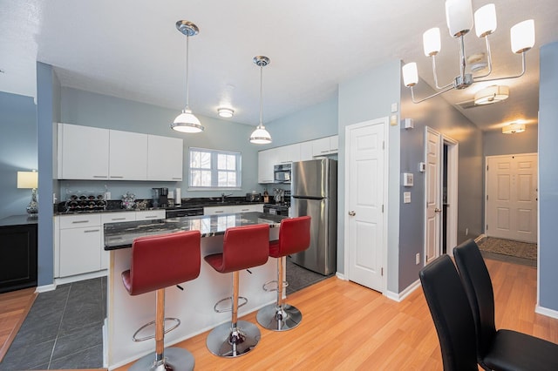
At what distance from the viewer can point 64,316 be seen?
2270mm

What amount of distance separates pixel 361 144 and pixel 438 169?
1475mm

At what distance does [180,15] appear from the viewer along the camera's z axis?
6.46 feet

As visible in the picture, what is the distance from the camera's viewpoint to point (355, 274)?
3.03 metres

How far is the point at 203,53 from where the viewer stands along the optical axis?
2.54 meters

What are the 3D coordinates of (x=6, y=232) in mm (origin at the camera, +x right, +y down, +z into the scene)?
(-3285, 562, 2721)

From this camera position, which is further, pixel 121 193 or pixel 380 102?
pixel 121 193

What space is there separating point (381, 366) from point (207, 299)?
4.89 ft

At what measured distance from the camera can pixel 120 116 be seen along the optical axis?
154 inches

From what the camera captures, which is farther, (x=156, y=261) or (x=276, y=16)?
(x=276, y=16)

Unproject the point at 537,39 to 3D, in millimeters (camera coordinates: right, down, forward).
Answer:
(2560, -1446, 2234)

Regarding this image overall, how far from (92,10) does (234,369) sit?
10.2 ft

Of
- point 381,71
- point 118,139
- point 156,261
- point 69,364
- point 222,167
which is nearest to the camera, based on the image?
point 156,261

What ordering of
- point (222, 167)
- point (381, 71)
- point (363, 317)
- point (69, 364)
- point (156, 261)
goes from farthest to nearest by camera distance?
1. point (222, 167)
2. point (381, 71)
3. point (363, 317)
4. point (69, 364)
5. point (156, 261)

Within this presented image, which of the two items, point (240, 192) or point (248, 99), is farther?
point (240, 192)

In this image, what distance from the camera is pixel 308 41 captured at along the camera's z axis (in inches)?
91.0

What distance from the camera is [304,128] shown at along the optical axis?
4449mm

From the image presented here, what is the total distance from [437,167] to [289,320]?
3061 mm

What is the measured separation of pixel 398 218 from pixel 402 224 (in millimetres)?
109

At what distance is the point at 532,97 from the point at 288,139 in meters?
4.07

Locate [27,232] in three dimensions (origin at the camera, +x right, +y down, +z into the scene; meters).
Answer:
(-3.14, 0.58, 2.82)

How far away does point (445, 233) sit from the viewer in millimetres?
4125

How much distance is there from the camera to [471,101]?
11.5ft
